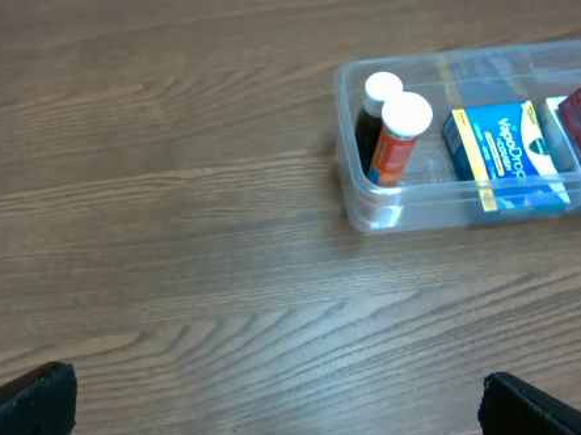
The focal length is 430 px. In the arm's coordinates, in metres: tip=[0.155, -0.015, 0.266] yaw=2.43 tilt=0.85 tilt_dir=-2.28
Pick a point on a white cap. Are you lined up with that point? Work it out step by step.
White cap: pixel (408, 110)
Spot straight below the gripper: (275, 407)
Offset right in the picture ≈ 0.091 m
Offset up in the picture ≈ 0.189 m
Picture right, in the arm's axes = (cos(yaw), sin(yaw)) = (cos(2.43), sin(2.43)) = (-0.757, 0.653)
Picture up, in the arm's axes = (-sin(yaw), cos(yaw)) = (-0.653, -0.757)
Move = offset right × picture right + offset up × picture up = 0.091 × (-0.757, 0.653) + 0.189 × (-0.653, -0.757) = (-0.192, -0.084) m
Goal = tip + move = (0.155, -0.015) + (-0.192, -0.084) = (-0.037, -0.099) m
Distance to move = √((-0.192)² + (-0.084)²) = 0.210 m
Lined up (within 0.02 m)? 0.210 ≥ 0.02, so no
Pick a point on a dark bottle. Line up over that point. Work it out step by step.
Dark bottle: pixel (384, 85)
Spot straight below the gripper: (275, 407)
Offset right in the picture ≈ 0.084 m
Offset up in the picture ≈ 0.232 m
Picture right, in the arm's axes = (cos(yaw), sin(yaw)) = (cos(2.43), sin(2.43)) = (-0.757, 0.653)
Picture up, in the arm's axes = (-sin(yaw), cos(yaw)) = (-0.653, -0.757)
Move = offset right × picture right + offset up × picture up = 0.084 × (-0.757, 0.653) + 0.232 × (-0.653, -0.757) = (-0.215, -0.121) m
Goal = tip + move = (0.155, -0.015) + (-0.215, -0.121) = (-0.060, -0.136) m
Distance to move = √((-0.215)² + (-0.121)²) = 0.247 m
Lined up before moving (within 0.02 m)? 0.247 ≥ 0.02, so no
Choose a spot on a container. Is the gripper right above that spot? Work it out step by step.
Container: pixel (475, 77)
Spot straight below the gripper: (275, 407)
Offset right in the picture ≈ 0.181 m
Offset up in the picture ≈ 0.280 m
Picture right, in the arm's axes = (cos(yaw), sin(yaw)) = (cos(2.43), sin(2.43)) = (-0.757, 0.653)
Picture up, in the arm's axes = (-sin(yaw), cos(yaw)) = (-0.653, -0.757)
Move = offset right × picture right + offset up × picture up = 0.181 × (-0.757, 0.653) + 0.280 × (-0.653, -0.757) = (-0.320, -0.094) m
Goal = tip + move = (0.155, -0.015) + (-0.320, -0.094) = (-0.165, -0.109) m
Distance to move = √((-0.320)² + (-0.094)²) = 0.334 m
Lined up (within 0.02 m)? 0.334 ≥ 0.02, so no
